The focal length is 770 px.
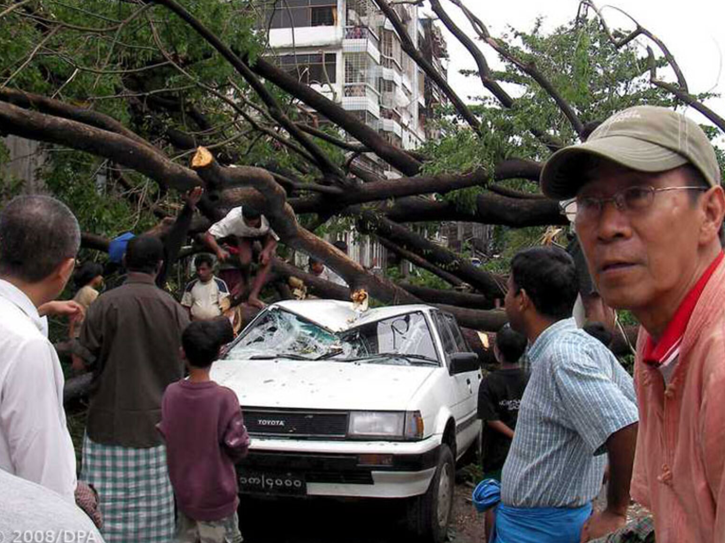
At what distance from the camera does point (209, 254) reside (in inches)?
317

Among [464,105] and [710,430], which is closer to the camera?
[710,430]

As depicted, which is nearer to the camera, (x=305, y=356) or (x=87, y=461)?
(x=87, y=461)

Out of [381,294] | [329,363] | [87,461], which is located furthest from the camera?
[381,294]

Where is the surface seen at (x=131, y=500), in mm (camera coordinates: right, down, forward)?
(-1282, 1274, 4256)

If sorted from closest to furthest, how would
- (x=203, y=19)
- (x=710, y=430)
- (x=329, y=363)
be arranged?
1. (x=710, y=430)
2. (x=329, y=363)
3. (x=203, y=19)

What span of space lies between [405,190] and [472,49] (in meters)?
2.18

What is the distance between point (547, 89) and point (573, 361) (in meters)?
5.26

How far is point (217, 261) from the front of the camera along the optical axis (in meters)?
8.44

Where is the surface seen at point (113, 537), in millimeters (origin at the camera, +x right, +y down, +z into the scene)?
(-1381, 1478, 4245)

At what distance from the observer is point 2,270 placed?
96.0 inches

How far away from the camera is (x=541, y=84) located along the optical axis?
7389mm

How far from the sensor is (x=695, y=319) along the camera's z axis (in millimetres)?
1385

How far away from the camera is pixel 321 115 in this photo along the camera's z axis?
403 inches

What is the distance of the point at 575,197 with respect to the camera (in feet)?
5.65

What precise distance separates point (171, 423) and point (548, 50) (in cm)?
575

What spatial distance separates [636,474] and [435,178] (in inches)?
246

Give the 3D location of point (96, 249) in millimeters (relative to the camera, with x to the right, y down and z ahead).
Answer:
(-2604, -219, 7476)

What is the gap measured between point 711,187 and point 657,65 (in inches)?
285

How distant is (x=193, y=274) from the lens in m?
9.56

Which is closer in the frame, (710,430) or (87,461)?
(710,430)

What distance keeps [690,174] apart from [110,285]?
6.21 metres

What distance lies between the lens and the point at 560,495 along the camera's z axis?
2658mm
